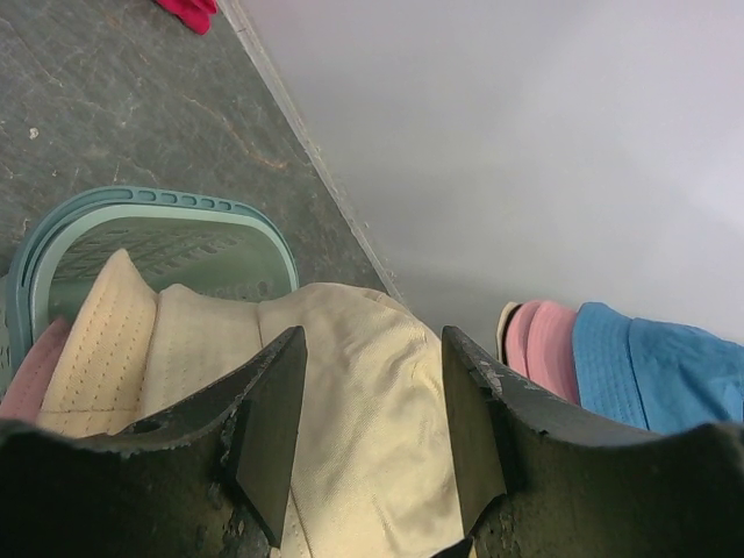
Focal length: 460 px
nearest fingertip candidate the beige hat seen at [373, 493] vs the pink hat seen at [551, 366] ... the beige hat
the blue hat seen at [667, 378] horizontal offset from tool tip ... right: 24.7 centimetres
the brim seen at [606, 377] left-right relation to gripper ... right
